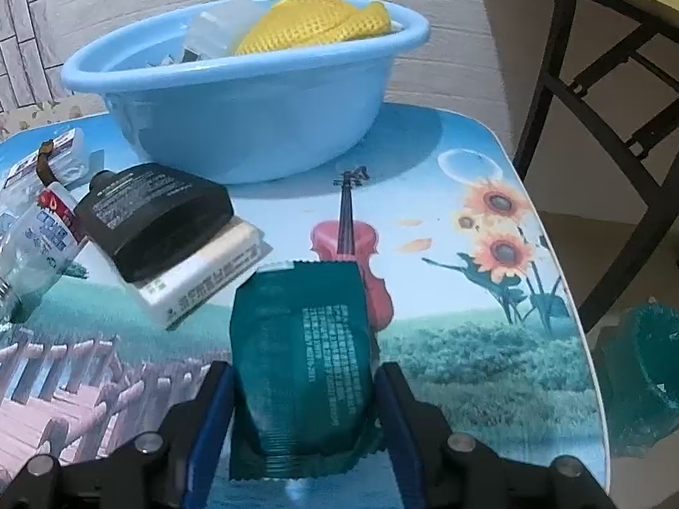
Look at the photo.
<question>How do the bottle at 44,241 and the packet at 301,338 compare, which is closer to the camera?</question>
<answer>the packet</answer>
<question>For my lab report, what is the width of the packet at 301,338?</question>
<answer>4.3 centimetres</answer>
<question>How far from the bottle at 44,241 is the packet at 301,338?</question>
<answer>16.1 centimetres</answer>
